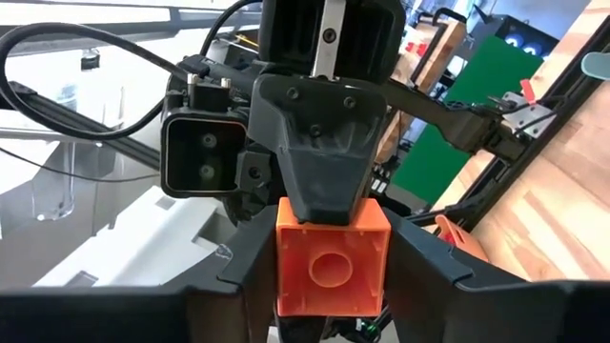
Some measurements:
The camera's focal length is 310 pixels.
Q: From the viewpoint of this shot, is the hollow underside at pixel [333, 272] under 0.2 m away?
A) Yes
B) No
A: A) Yes
Q: What's the range from the camera to point [32, 205]?
A) 7.699 m
B) 2.069 m
C) 3.992 m
A: B) 2.069 m
Q: Could you estimate how much farther point [53, 74] is from the camera than point [267, 298]?
A) 7.628 m
B) 1.837 m
C) 3.744 m
A: B) 1.837 m
Q: Point [575, 178]: less than 0.88 m from camera?
A) Yes
B) No
A: A) Yes
Q: So which is further, point [404, 114] or point [269, 304]?
A) point [404, 114]
B) point [269, 304]
A: A) point [404, 114]
Q: Estimate the distance from the camera to point [54, 215].
A) 2.328 m
B) 6.825 m
C) 11.687 m
D) 3.986 m
A: A) 2.328 m
